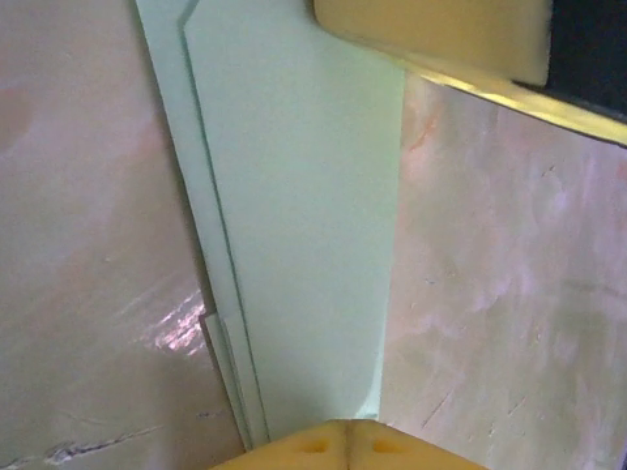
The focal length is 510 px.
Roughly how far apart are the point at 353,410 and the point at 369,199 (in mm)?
42

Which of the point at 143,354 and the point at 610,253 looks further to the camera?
the point at 610,253

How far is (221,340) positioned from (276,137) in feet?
0.109

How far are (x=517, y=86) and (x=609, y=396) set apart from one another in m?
0.226

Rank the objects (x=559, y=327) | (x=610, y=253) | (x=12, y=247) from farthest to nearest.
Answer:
(x=610, y=253) → (x=559, y=327) → (x=12, y=247)

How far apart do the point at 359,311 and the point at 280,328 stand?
2.1 cm

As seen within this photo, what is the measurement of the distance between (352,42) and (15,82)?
51 mm

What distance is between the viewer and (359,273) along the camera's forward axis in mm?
100

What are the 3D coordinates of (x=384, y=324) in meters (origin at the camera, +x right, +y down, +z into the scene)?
(0.015, 0.019, 0.107)

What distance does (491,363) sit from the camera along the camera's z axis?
0.144m

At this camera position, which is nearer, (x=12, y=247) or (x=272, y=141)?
(x=12, y=247)

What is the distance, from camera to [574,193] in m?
0.182

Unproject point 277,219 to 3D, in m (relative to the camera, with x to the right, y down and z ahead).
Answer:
(-0.006, -0.002, 0.085)

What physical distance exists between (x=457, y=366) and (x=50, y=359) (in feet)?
0.323

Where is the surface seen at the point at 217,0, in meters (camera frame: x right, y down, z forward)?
(-0.014, -0.033, 0.075)

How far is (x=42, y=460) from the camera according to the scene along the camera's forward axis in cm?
6.2

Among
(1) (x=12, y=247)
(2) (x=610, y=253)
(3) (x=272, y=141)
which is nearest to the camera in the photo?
(1) (x=12, y=247)

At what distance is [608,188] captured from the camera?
0.211 m

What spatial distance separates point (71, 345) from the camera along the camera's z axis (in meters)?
0.063

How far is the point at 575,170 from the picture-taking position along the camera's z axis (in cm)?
18.2

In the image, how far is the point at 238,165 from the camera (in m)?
0.079

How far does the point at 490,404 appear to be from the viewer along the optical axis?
0.145m

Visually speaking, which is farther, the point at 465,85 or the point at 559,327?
the point at 559,327
